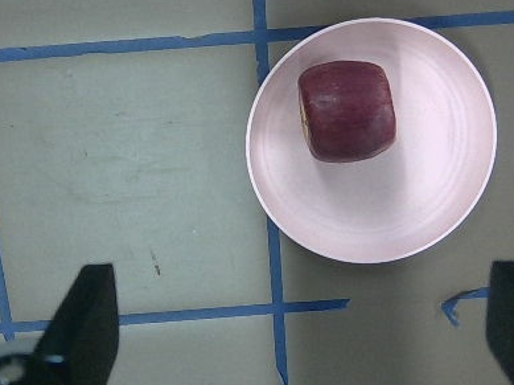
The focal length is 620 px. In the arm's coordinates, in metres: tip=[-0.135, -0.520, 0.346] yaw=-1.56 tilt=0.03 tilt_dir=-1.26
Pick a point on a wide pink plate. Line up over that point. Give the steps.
Wide pink plate: at (382, 208)
Spot straight below the gripper: (267, 95)
Error right in the picture ≈ 0.095 m
Error up in the picture ≈ -0.100 m
Picture right, in the arm's axes = (cos(yaw), sin(yaw)) = (cos(-1.56), sin(-1.56)) = (0.011, -1.000)
Picture up, in the arm's axes = (-sin(yaw), cos(yaw)) = (1.000, 0.011)
Move = error right * picture right + error up * picture up = 0.095 * (0.011, -1.000) + (-0.100) * (1.000, 0.011) = (-0.099, -0.096) m
Goal = tip + move = (-0.135, -0.520) + (-0.099, -0.096) = (-0.234, -0.616) m
Length of the move = sqrt((-0.099)^2 + (-0.096)^2) = 0.138 m
Lined up already (within 0.02 m)? 0.138 >= 0.02, so no
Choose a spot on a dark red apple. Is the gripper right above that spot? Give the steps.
Dark red apple: at (344, 95)
Spot straight below the gripper: (267, 95)
Error right in the picture ≈ 0.051 m
Error up in the picture ≈ 0.006 m
Picture right, in the arm's axes = (cos(yaw), sin(yaw)) = (cos(-1.56), sin(-1.56)) = (0.011, -1.000)
Picture up, in the arm's axes = (-sin(yaw), cos(yaw)) = (1.000, 0.011)
Move = error right * picture right + error up * picture up = 0.051 * (0.011, -1.000) + 0.006 * (1.000, 0.011) = (0.007, -0.051) m
Goal = tip + move = (-0.135, -0.520) + (0.007, -0.051) = (-0.128, -0.571) m
Length of the move = sqrt(0.007^2 + (-0.051)^2) = 0.051 m
Lined up (within 0.02 m)? 0.051 >= 0.02, so no
